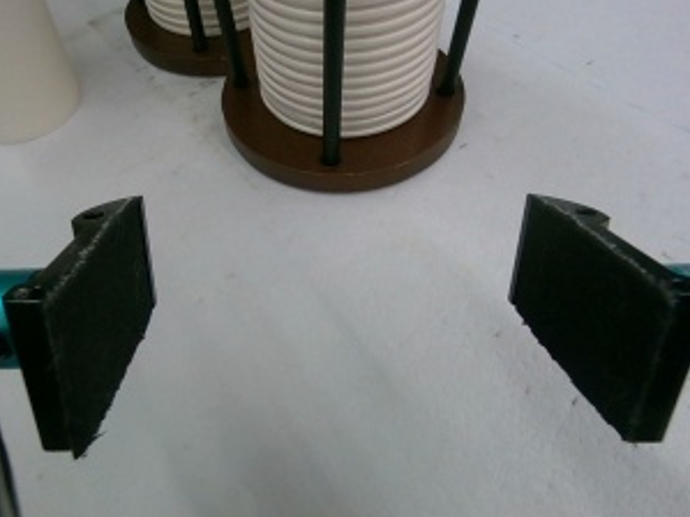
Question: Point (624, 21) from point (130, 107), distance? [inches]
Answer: It comes to 10 in.

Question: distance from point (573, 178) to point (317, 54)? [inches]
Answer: ~4 in

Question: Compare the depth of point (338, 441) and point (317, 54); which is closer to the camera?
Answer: Point (338, 441) is in front.

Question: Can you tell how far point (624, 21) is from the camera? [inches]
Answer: 11 in or so.

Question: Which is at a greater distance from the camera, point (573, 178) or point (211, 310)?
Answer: I'd go with point (573, 178).

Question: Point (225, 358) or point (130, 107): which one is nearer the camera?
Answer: Point (225, 358) is closer.

